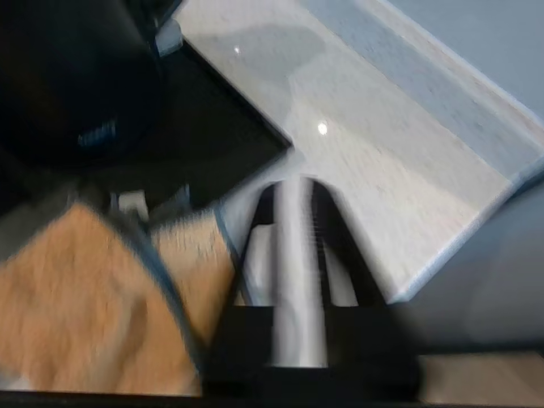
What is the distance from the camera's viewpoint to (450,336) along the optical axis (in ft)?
1.79

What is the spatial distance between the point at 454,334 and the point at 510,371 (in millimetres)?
642

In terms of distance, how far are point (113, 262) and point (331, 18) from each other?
0.29 metres

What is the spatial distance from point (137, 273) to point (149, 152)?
100mm

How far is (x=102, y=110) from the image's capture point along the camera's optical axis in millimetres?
234

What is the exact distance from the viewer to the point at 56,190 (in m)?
0.24

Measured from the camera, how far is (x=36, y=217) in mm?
231

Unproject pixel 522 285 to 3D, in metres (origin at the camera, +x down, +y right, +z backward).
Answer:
(0.083, 0.253, -0.369)

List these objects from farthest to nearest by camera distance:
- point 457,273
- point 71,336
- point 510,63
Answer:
1. point 457,273
2. point 510,63
3. point 71,336

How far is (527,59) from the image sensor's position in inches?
9.58

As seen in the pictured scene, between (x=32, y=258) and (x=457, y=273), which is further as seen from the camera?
(x=457, y=273)

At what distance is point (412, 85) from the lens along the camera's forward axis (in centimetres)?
30.5

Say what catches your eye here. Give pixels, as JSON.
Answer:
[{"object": "kettle", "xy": [32, 85]}]

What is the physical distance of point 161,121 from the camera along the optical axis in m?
0.28

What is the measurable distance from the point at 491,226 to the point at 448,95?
0.14 m

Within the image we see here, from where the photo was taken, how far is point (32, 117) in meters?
0.21

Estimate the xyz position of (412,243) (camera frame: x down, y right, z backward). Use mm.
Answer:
(28, 100, -261)
